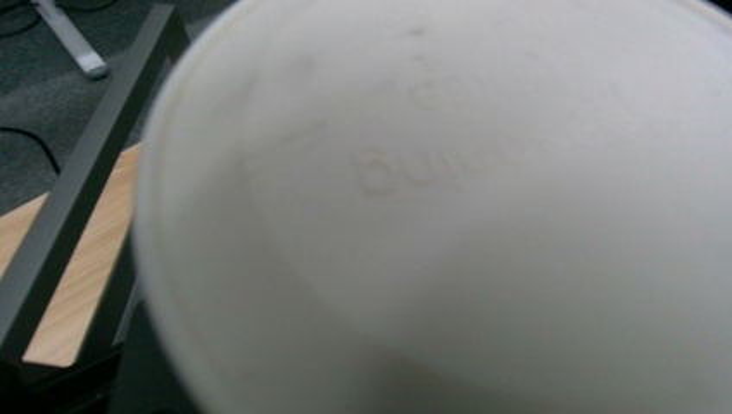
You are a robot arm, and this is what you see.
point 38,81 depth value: 168 centimetres.
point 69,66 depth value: 175 centimetres.
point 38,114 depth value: 158 centimetres.
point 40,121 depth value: 156 centimetres.
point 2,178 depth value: 141 centimetres.
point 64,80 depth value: 170 centimetres.
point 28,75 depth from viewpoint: 170 centimetres.
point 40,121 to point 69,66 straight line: 36 centimetres.
